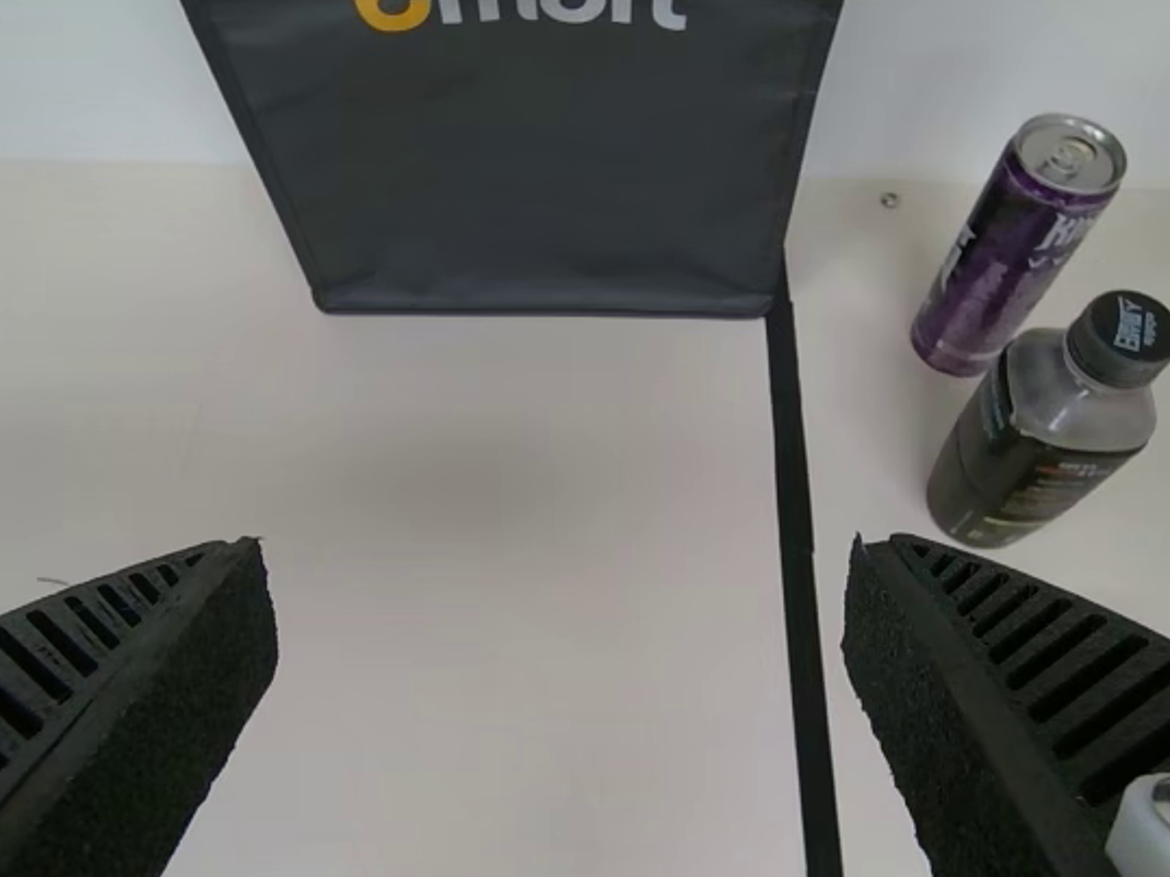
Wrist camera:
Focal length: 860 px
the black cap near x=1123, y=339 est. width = 0.04 m
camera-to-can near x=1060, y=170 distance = 0.41 m
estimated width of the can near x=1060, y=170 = 0.05 m
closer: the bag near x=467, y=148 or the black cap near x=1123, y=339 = the black cap
